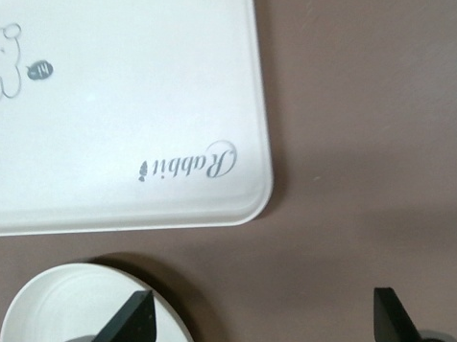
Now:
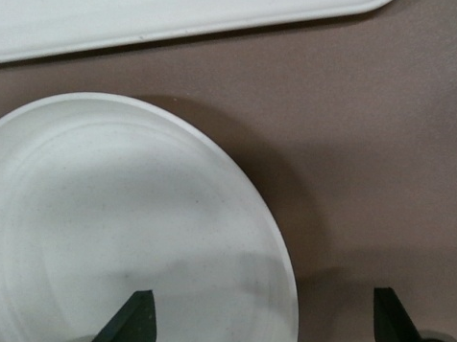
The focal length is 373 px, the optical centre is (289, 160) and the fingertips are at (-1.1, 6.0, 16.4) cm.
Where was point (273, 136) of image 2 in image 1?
[195, 282]
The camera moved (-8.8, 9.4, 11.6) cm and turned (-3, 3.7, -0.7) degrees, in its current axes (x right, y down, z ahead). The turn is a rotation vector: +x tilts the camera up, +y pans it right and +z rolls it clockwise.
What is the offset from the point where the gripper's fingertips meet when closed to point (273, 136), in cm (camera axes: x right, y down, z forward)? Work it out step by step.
In image 1: (195, 282)
Lens distortion: small
Without the rotation = (195, 282) rotated by (3, -3.7, 0.7) degrees = (169, 261)
Parallax in y = 261 - 136 = 125 px
Pixels from centre = 261 - 160 = 101 px
Depth = (focal length * move down - pixels from centre * move ahead) / parallax = (373 * 9.4 - 101 * 11.6) / 125 = (3506.2 - 1171.6) / 125 = 2334.6 / 125 = 18.7 cm
Right of the camera = (x - centre x) * depth / focal length = (273 - 289) * 18.7 / 373 = -0.8 cm
Down from the camera = (y - centre y) * depth / focal length = (136 - 160) * 18.7 / 373 = -1.2 cm
From the fingertips = (right, down, depth) - fingertips = (-0.8, -1.2, 18.7) - (-1.1, 6.0, 16.4) = (0.3, -7.2, 2.3) cm
Between the fingers? no
